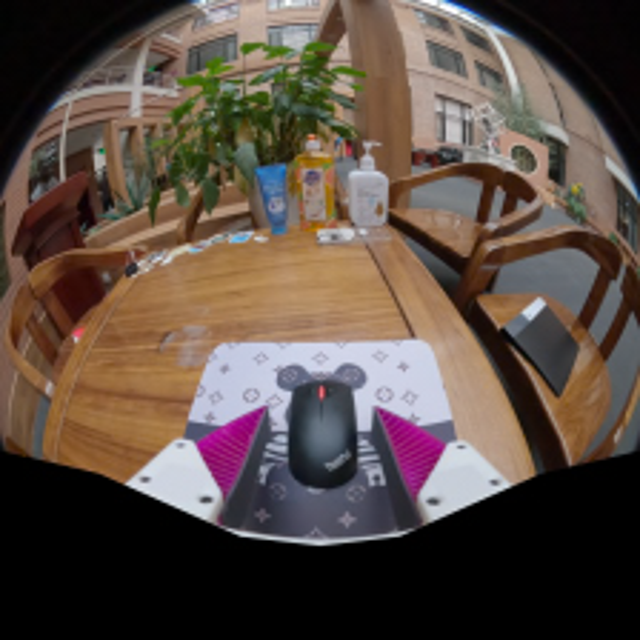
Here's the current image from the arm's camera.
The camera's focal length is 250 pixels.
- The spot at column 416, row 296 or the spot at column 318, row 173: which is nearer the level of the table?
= spot at column 416, row 296
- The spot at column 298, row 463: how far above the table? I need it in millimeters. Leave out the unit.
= 20
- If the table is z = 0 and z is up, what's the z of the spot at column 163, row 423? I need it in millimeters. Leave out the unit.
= 0
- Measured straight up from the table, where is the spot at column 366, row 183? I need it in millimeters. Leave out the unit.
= 104
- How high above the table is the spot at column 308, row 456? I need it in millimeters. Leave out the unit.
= 27
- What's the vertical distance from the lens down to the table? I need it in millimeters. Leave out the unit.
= 211
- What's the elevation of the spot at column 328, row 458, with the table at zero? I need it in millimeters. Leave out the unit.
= 26
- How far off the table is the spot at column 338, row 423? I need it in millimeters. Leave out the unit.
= 29
